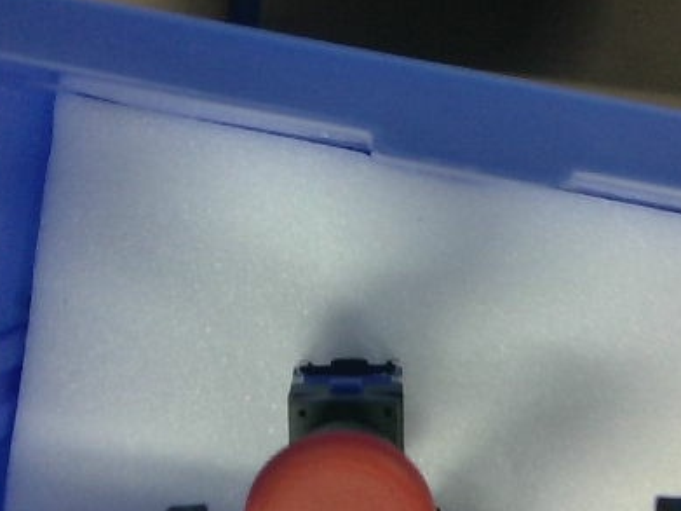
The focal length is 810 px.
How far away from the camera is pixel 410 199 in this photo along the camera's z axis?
0.746 ft

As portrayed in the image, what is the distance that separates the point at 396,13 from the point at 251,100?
0.145 m

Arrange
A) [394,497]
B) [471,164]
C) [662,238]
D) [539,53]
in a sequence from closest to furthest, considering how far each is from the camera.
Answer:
[471,164] < [394,497] < [662,238] < [539,53]

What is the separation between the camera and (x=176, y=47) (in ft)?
0.389

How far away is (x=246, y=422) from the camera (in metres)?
0.237

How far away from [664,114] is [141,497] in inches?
7.38

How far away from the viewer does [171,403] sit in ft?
0.779

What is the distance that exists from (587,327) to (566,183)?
4.63 inches

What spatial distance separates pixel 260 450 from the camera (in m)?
0.238

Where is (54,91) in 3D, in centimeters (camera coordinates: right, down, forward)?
(-7.9, -4.5, 22.6)

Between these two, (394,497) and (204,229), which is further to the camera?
(204,229)

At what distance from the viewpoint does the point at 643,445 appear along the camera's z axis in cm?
23.2

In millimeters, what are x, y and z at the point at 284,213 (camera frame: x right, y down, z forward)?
(-16, -12, 230)

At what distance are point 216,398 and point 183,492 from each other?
30 millimetres

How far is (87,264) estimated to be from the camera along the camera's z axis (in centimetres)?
23.3

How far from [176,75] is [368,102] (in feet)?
0.093

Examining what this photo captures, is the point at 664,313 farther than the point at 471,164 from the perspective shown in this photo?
Yes

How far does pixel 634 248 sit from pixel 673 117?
0.383ft

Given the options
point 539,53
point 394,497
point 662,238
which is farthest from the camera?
point 539,53

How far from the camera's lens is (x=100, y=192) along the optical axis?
0.231m

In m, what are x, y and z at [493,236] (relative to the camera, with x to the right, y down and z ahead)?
(0.043, -0.005, 0.227)

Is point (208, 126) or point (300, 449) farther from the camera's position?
point (208, 126)

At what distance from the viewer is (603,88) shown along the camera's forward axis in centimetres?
25.0
